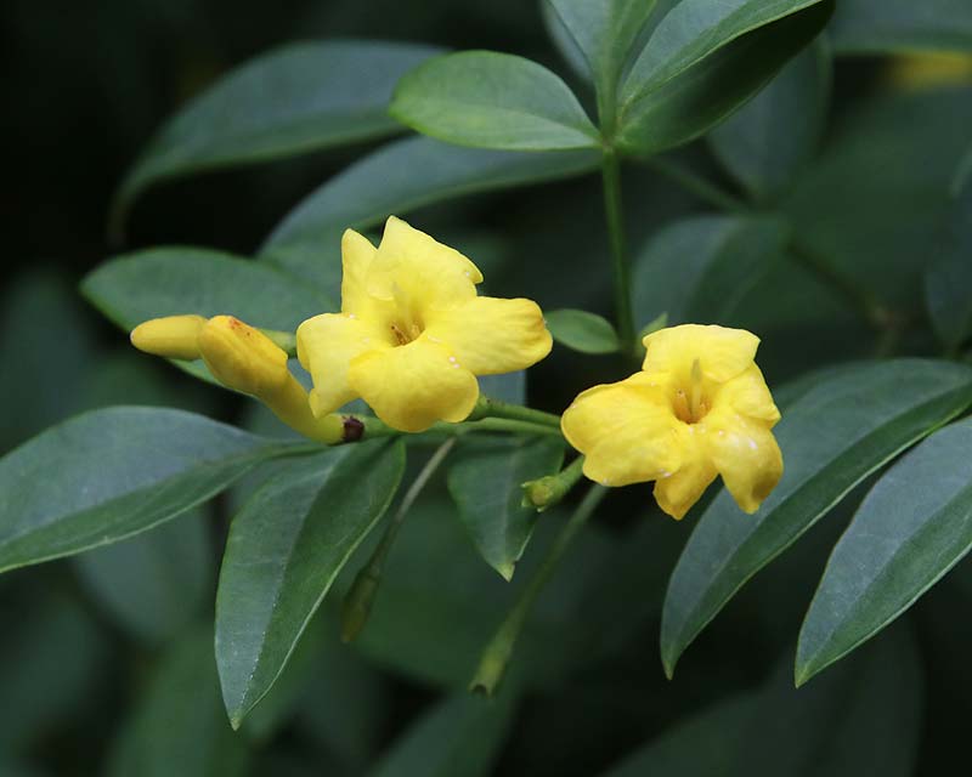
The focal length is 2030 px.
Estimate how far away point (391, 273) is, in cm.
21.4
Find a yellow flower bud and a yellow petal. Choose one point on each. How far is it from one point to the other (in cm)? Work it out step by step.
Yellow flower bud: at (242, 356), depth: about 20.6 cm
Yellow petal: at (414, 385), depth: about 19.9 cm
Gap in the image plane: about 1.8 cm
Depth gap = 20.6 - 19.9 = 0.7 cm
Total distance = sqrt(gap in the image plane^2 + depth gap^2) = sqrt(1.8^2 + 0.7^2) = 1.9 cm
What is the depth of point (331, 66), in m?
0.311
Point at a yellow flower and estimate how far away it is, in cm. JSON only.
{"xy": [413, 333], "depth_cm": 21.4}
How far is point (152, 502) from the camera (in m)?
0.226
